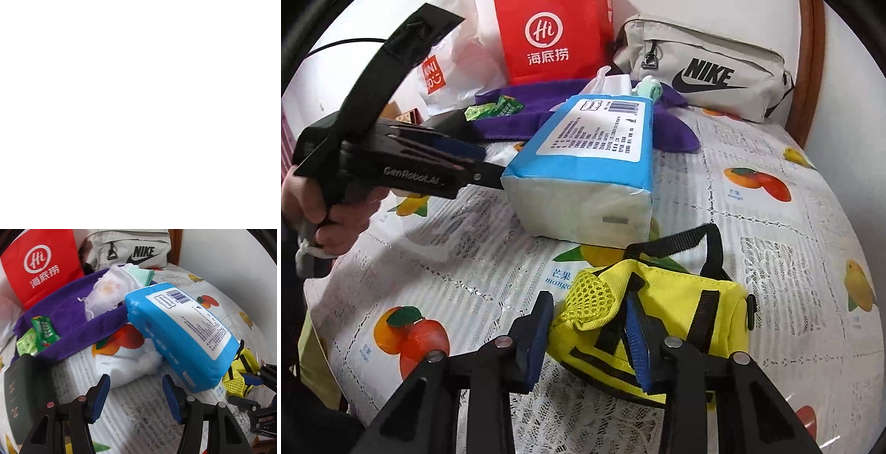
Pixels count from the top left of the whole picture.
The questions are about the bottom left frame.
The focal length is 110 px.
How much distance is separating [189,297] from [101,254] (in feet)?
1.000

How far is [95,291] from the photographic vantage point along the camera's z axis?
0.203m

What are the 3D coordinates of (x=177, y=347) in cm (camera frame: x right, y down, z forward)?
(3.9, 0.6, 11.0)

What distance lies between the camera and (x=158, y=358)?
141mm

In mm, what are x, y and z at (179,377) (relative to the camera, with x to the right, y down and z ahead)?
(55, 48, 139)

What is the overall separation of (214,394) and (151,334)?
0.416ft

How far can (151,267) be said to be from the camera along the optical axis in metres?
0.360

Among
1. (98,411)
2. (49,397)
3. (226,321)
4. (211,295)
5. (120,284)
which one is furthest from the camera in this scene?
(211,295)

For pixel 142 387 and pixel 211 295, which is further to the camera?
pixel 211 295

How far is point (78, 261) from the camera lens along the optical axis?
23.1 cm

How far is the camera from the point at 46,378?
114 millimetres

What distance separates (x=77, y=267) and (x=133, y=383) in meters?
0.338

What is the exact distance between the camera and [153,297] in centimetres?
14.1

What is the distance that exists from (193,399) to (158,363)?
0.074m

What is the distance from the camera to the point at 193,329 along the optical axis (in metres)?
0.112

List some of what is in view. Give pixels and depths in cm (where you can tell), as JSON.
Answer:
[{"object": "blue tissue pack", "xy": [176, 337], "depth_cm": 10.9}, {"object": "white folded cloth", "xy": [131, 361], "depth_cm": 14.7}, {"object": "white mesh bag", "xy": [109, 294]}, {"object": "beige Nike bag", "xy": [134, 248]}, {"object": "purple cloth", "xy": [68, 316], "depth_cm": 20.5}, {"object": "mint cloth", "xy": [143, 273], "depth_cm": 20.3}]

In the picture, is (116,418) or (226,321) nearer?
(116,418)

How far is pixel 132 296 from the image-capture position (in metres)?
0.144
